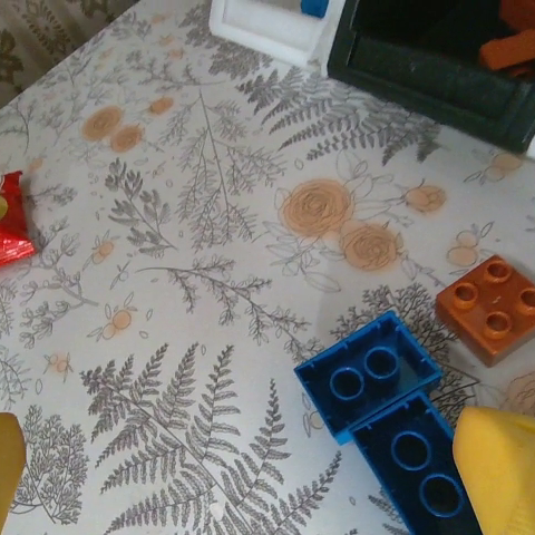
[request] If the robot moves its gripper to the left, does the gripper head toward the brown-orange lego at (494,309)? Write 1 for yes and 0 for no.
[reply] 0
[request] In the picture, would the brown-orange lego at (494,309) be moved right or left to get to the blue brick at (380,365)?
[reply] left
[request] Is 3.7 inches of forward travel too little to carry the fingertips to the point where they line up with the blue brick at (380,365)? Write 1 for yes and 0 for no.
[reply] 0
